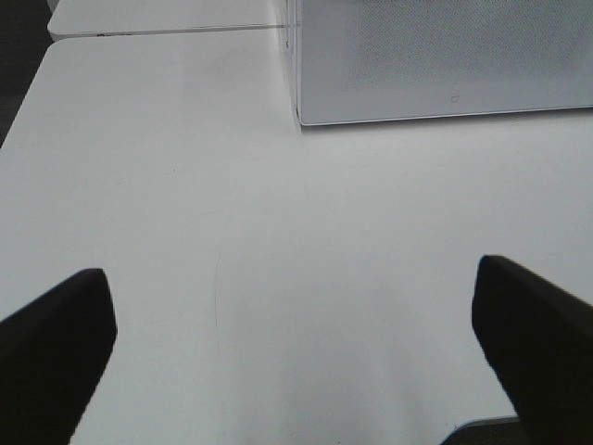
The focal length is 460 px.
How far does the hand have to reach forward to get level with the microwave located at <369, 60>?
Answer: Something like 30.7 centimetres.
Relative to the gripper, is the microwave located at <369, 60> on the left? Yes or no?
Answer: No.
